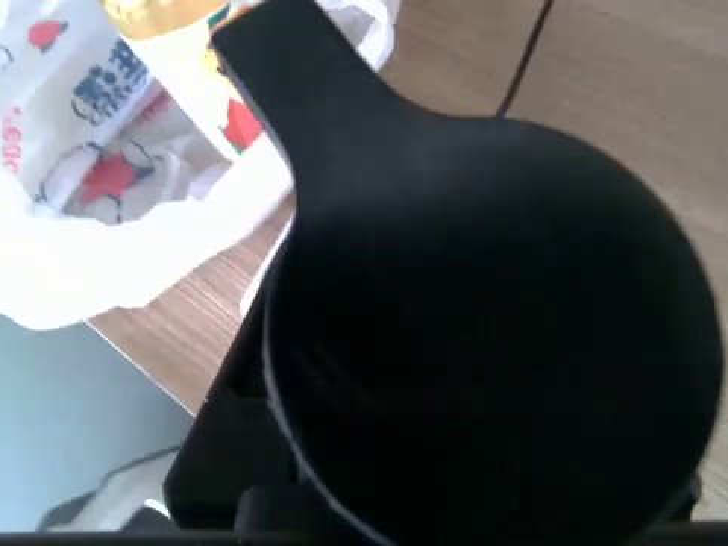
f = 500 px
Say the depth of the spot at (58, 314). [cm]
~31.1 centimetres

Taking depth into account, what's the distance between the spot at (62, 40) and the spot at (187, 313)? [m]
~0.230 metres

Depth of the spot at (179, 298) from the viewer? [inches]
~12.7 inches

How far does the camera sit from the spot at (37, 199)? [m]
~0.343 metres

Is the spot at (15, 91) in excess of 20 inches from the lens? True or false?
false

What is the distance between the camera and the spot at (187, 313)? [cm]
~31.8 centimetres

